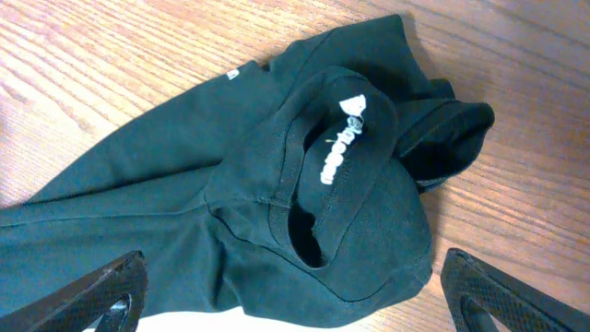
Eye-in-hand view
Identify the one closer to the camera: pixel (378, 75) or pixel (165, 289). pixel (378, 75)
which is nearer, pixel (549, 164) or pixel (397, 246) pixel (397, 246)
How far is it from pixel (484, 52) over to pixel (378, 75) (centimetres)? 9.2
